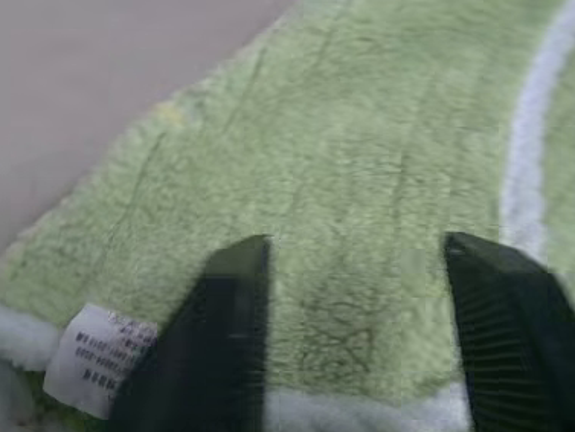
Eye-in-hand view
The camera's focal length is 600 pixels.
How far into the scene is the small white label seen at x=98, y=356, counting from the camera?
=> 10.8 cm.
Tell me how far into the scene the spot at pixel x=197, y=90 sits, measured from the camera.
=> 14.1 cm.
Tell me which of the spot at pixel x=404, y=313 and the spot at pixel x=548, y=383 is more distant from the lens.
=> The spot at pixel x=404, y=313.
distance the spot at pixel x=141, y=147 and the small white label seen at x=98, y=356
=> 4.6 cm.
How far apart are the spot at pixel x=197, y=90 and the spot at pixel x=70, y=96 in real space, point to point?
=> 4.0 cm.
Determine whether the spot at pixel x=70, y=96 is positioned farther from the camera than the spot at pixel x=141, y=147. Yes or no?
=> Yes.
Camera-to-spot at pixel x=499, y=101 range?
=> 15.1 cm.
